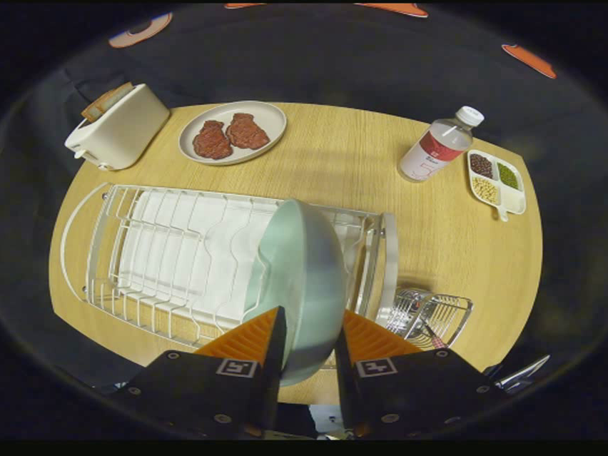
Q: Is the round wooden worktop at pixel (352,158) less than 710mm from the camera?
A) No
B) Yes
A: B) Yes
Q: Is the spot at pixel (116,305) less than 600mm from the camera?
A) Yes
B) No
A: A) Yes
Q: Is the spot at pixel (377,189) less than 600mm from the camera?
A) Yes
B) No
A: A) Yes
Q: Is the spot at pixel (213,282) less than 680mm from the camera?
A) No
B) Yes
A: B) Yes
